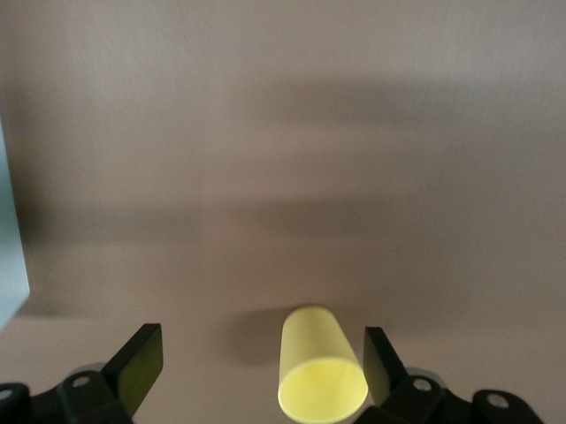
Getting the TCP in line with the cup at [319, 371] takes 43 mm right and 102 mm down.
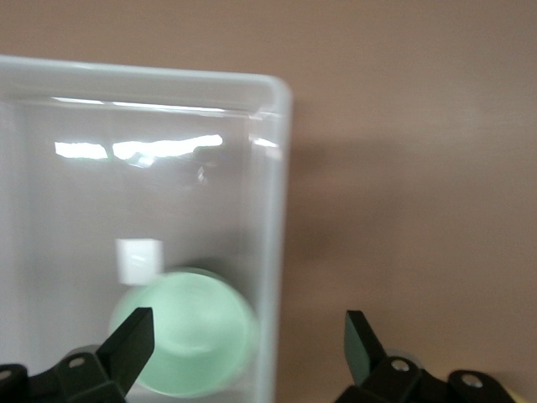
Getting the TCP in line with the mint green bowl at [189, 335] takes 75 mm left and 87 mm down.
